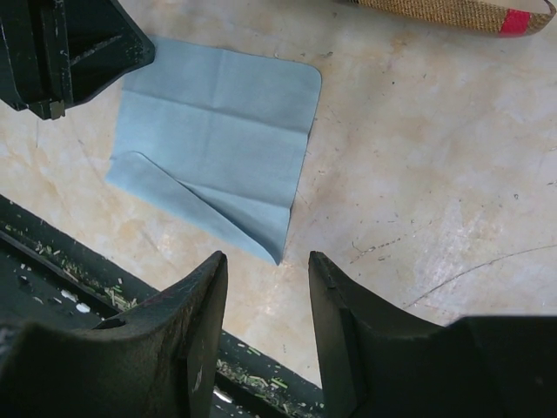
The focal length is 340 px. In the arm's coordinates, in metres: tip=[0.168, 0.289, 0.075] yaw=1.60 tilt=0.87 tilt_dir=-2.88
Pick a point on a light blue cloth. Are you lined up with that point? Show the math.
Light blue cloth: pixel (215, 121)
Going straight down, the gripper lands at: (299, 241)
Error right in the picture ≈ -0.055 m
Error up in the picture ≈ 0.076 m
Picture right, in the arm's axes = (cos(yaw), sin(yaw)) = (cos(1.60), sin(1.60)) = (-0.029, 1.000)
Picture up, in the arm's axes = (-sin(yaw), cos(yaw)) = (-1.000, -0.029)
Move = error right * picture right + error up * picture up = -0.055 * (-0.029, 1.000) + 0.076 * (-1.000, -0.029) = (-0.074, -0.057) m
New position = tip + move = (0.168, 0.289) + (-0.074, -0.057) = (0.094, 0.232) m
Length of the move = sqrt((-0.074)^2 + (-0.057)^2) = 0.093 m
Lined up (within 0.02 m)? 0.093 >= 0.02, so no
